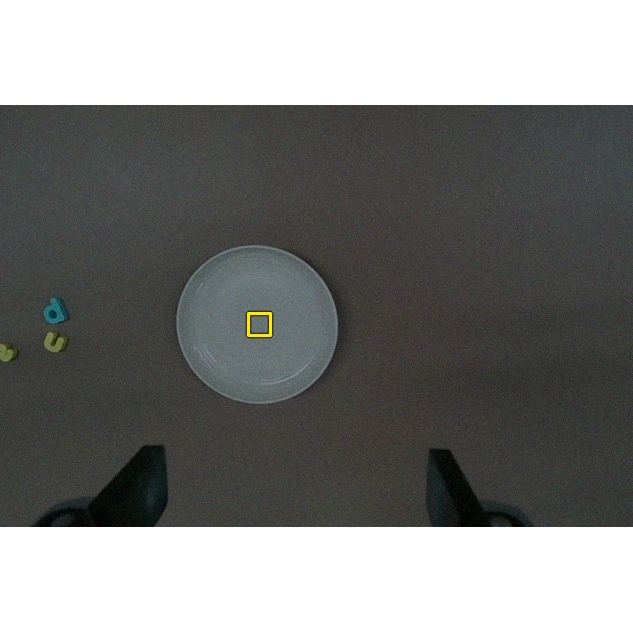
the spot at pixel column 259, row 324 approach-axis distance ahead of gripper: 0.400 m
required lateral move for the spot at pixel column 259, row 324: left
